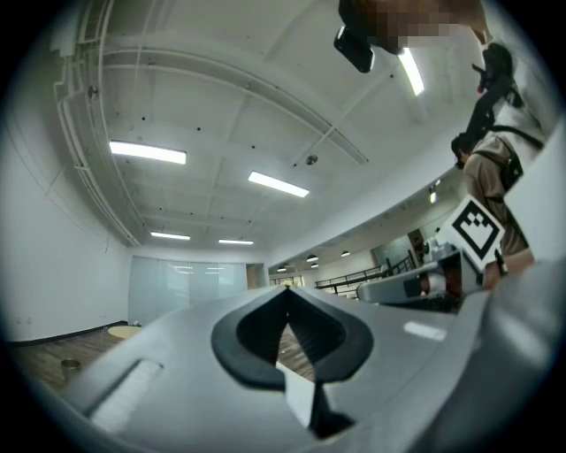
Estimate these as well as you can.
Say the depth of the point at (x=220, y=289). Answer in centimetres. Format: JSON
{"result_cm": 421}
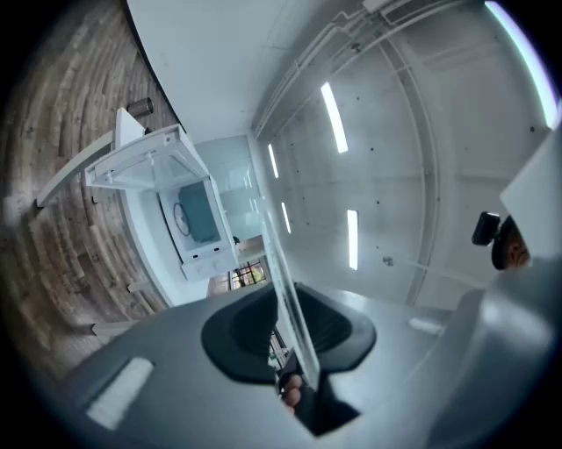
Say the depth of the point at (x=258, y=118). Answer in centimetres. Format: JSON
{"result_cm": 405}
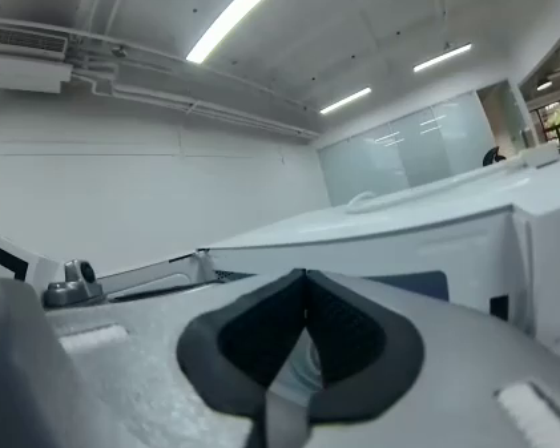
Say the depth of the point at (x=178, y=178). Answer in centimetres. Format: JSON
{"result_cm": 278}
